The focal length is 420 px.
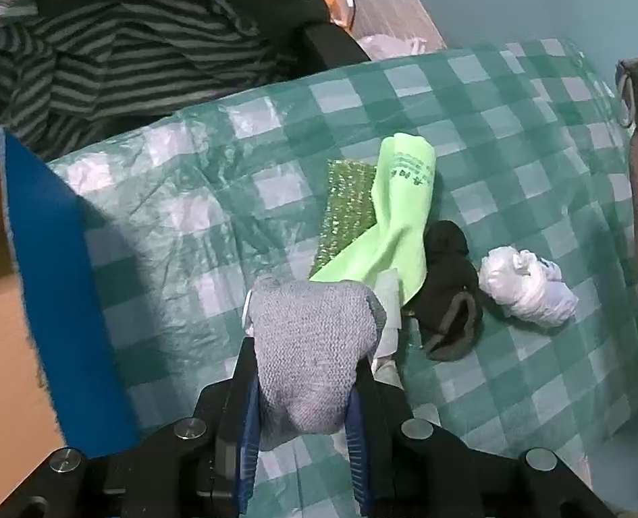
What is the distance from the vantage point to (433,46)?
0.743m

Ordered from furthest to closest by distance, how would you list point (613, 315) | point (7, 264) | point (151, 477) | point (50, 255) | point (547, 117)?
point (547, 117)
point (613, 315)
point (7, 264)
point (50, 255)
point (151, 477)

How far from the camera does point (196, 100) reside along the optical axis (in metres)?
0.479

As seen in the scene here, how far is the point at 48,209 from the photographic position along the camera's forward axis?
20.9cm

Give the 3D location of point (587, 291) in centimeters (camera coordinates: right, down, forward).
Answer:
(23.8, 3.0, 31.1)

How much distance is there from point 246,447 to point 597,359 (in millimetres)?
347

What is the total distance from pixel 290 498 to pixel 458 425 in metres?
0.130

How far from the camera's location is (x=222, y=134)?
0.297 meters

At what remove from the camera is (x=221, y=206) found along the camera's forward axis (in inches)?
11.23

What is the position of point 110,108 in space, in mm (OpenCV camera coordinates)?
(-258, -186, 442)

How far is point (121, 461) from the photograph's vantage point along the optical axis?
7.2 centimetres

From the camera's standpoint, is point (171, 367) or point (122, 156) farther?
point (122, 156)

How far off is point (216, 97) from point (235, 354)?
1.182 ft

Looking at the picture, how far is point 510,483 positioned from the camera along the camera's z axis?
6.7 centimetres

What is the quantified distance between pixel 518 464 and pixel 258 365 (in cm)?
6.6

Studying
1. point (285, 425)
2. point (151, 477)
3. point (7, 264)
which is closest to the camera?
point (151, 477)

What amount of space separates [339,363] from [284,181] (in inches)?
8.49

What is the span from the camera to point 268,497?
0.248 meters

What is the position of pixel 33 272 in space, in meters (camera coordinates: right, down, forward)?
(-0.139, 0.008, 0.168)

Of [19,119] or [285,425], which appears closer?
[285,425]

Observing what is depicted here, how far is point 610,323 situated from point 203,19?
525mm

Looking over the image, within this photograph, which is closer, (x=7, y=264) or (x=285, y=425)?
(x=285, y=425)

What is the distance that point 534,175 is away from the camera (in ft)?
1.073
